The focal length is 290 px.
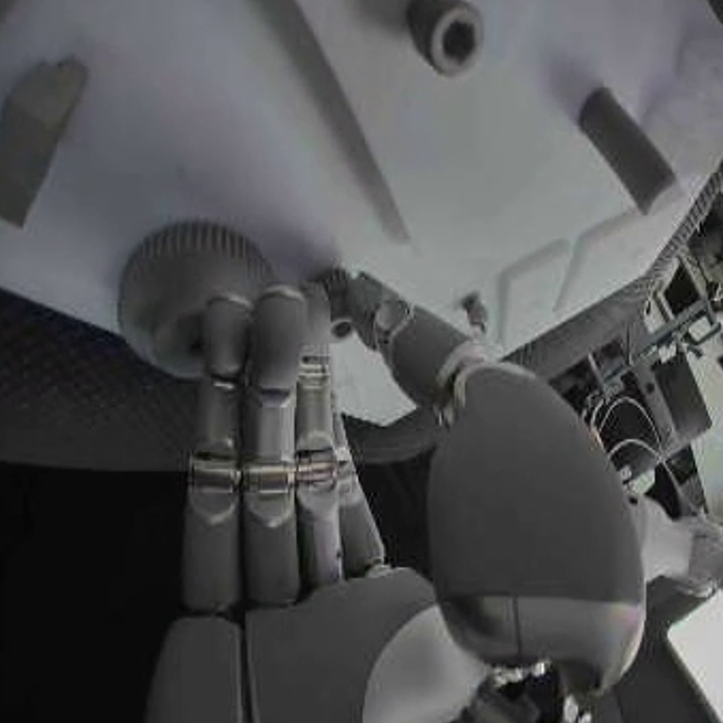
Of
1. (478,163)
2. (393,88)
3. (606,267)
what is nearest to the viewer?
(393,88)

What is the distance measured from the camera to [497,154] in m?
0.090

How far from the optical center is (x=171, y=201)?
7.5cm

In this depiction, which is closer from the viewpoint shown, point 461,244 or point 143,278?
point 143,278

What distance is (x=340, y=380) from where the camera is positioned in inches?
8.45

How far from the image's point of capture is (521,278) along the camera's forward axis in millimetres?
164

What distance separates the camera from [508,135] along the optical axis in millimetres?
84

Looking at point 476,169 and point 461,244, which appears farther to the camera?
point 461,244

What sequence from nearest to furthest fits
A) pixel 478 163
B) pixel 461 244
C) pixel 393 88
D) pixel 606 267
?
pixel 393 88, pixel 478 163, pixel 461 244, pixel 606 267

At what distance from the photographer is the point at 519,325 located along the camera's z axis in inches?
9.21

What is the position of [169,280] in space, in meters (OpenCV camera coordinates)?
(-0.064, -0.023, 0.084)

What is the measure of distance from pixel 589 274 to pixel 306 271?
227 mm

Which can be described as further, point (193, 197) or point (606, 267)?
point (606, 267)

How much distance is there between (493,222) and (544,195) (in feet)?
0.094

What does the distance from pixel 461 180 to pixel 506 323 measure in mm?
148

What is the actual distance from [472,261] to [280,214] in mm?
105

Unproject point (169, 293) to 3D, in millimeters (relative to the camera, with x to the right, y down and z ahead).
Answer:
(-64, -20, 85)

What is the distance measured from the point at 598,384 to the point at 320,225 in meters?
1.251

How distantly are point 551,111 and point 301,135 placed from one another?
3.41 inches

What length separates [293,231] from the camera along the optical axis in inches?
4.03

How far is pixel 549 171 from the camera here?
0.101 metres

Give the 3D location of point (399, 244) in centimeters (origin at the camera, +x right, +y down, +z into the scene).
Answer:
(1.7, -4.2, 12.5)

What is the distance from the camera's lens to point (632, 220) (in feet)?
0.471
